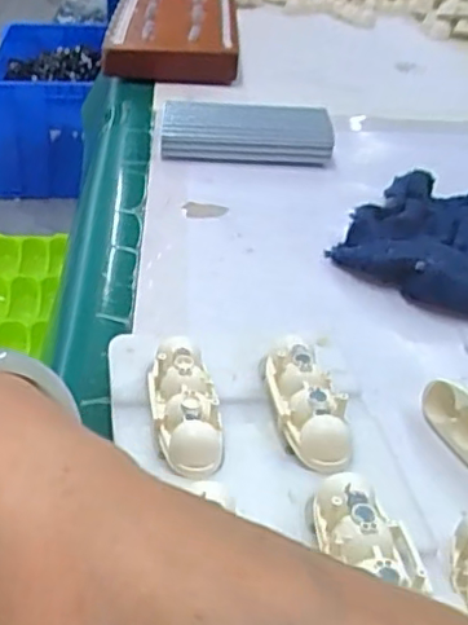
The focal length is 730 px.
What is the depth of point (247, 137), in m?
0.493
